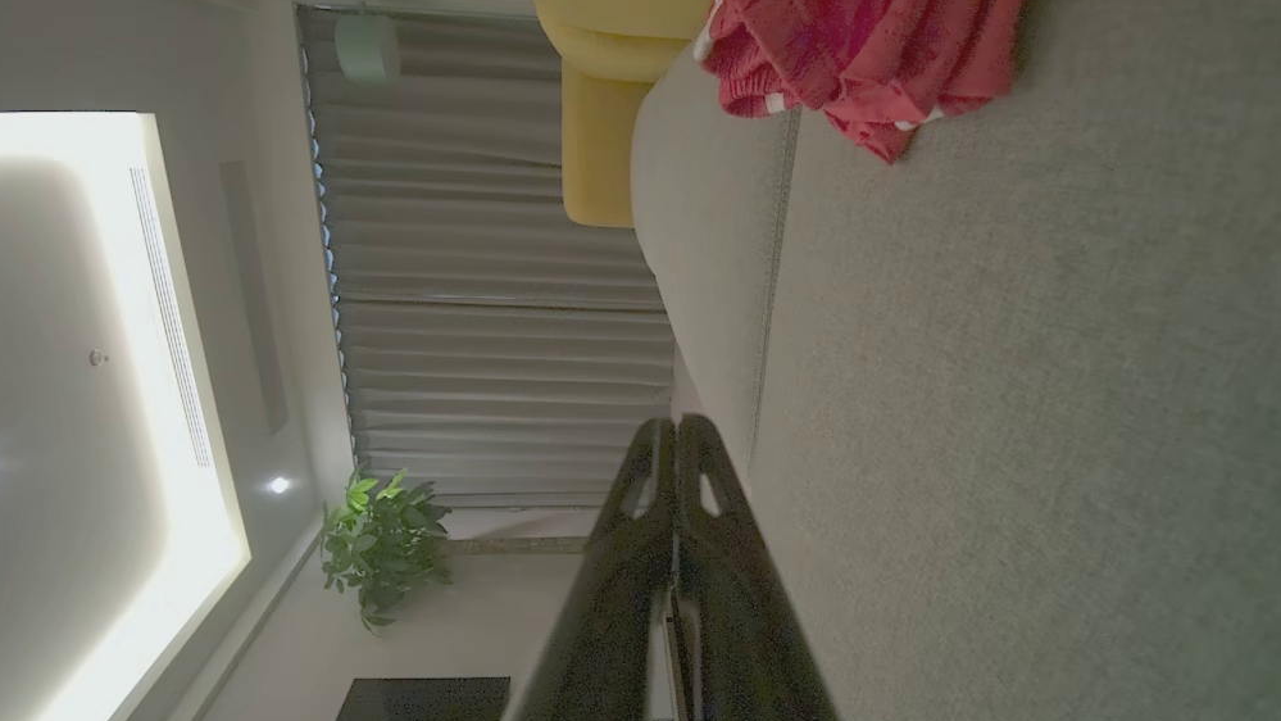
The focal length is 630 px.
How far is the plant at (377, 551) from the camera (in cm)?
325.6
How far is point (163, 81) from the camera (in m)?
2.636
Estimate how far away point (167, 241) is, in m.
2.657
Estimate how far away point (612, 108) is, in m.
2.629
